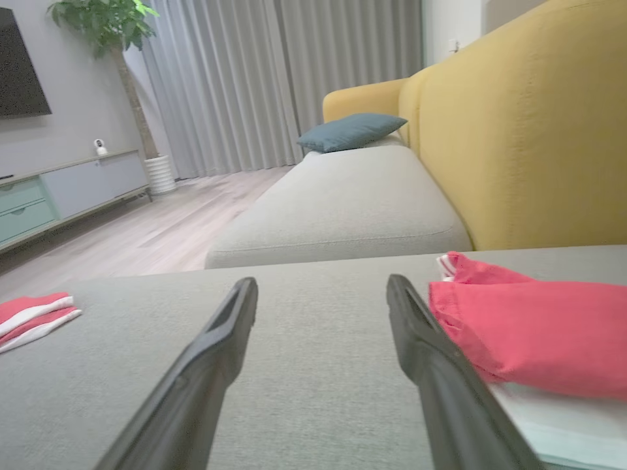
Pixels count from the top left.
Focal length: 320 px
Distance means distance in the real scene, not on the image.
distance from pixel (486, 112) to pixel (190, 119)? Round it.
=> ~3.9 m.
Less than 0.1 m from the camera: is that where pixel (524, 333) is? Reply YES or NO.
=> NO.
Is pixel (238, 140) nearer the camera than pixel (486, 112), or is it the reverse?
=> Pixel (486, 112).
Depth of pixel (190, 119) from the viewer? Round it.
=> ~3.9 m.
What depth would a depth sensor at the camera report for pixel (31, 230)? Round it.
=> ~2.0 m.
